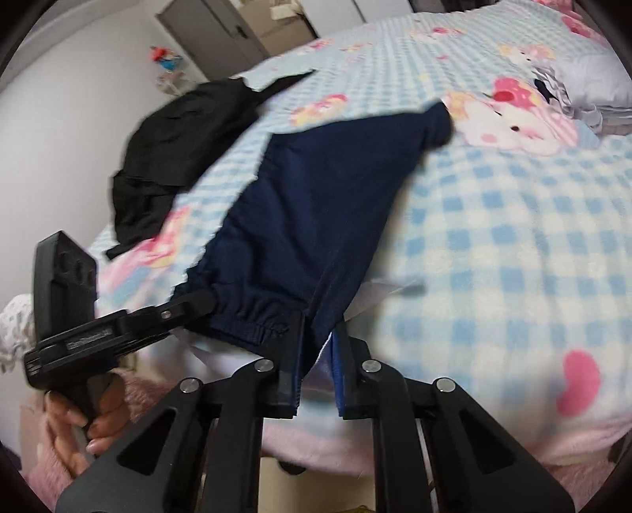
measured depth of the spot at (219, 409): 6.1 cm
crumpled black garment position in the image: (178, 150)
